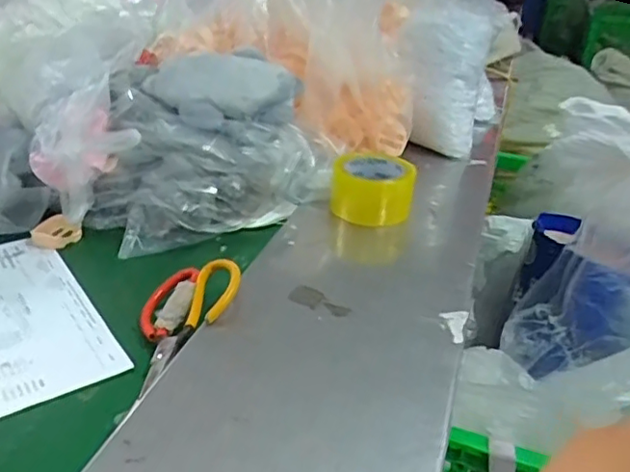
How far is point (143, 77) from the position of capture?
83.8 cm

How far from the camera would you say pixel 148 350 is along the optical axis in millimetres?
567

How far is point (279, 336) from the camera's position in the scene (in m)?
0.57

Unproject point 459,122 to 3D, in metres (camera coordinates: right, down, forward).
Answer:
(0.219, -0.172, 0.920)

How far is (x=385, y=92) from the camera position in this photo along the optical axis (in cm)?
86.9

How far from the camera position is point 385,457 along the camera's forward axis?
1.477 feet

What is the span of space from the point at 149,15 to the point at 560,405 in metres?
0.88

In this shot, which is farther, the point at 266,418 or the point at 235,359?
the point at 235,359

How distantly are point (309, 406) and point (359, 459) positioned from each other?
0.06 metres

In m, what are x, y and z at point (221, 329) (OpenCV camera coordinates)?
(-0.089, 0.089, 0.570)

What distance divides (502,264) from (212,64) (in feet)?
2.33

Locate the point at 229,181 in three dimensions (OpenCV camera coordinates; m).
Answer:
(-0.108, -0.069, 0.765)

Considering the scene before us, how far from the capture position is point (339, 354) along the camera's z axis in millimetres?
545

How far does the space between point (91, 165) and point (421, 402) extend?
1.582 ft

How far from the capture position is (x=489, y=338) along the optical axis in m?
1.12

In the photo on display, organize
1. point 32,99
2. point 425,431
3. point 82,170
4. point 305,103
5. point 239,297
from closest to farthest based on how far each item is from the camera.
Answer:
1. point 425,431
2. point 239,297
3. point 82,170
4. point 32,99
5. point 305,103

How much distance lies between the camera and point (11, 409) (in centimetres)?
50.1

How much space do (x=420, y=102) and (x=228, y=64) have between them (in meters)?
0.28

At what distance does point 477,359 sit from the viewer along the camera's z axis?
0.80 meters

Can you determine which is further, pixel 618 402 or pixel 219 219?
pixel 219 219

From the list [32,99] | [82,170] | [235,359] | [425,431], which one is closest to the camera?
[425,431]

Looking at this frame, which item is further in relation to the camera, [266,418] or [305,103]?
[305,103]

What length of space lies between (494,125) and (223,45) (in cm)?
52.2
